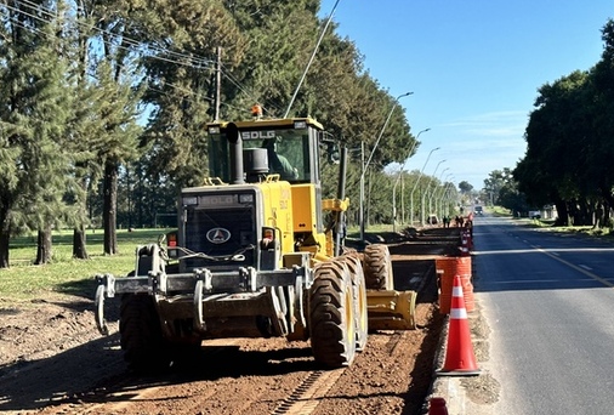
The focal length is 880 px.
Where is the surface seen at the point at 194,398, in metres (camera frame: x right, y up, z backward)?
(-1.19, -2.02, -9.30)

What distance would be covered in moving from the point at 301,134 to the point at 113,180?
30097mm

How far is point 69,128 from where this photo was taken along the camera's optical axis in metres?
31.6

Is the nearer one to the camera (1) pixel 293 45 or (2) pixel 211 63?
(2) pixel 211 63

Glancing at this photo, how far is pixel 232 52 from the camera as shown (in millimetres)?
41837

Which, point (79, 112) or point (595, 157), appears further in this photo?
point (595, 157)

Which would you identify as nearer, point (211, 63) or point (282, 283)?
point (282, 283)

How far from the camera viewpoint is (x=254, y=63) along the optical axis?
4930 cm

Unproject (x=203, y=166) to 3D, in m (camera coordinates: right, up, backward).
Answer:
(-5.05, 1.98, -42.89)

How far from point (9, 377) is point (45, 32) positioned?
65.4ft

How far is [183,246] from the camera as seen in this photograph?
10.9 meters

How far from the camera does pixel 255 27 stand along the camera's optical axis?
50918 mm

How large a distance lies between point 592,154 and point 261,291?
48.9 m

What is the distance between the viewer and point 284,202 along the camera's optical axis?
11443mm

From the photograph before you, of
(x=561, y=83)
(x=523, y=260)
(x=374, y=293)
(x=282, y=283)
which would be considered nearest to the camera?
(x=282, y=283)

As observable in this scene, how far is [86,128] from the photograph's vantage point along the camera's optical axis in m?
32.4

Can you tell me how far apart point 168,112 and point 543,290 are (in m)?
27.5

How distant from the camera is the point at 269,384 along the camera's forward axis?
991 cm

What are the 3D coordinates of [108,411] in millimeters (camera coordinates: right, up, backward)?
(-1984, -2046, -8817)

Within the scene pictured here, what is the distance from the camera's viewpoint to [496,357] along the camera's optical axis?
10598 millimetres

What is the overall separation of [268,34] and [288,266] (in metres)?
41.5

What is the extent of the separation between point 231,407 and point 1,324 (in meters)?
9.34

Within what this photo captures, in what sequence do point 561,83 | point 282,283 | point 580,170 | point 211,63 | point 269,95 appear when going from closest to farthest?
1. point 282,283
2. point 211,63
3. point 269,95
4. point 580,170
5. point 561,83
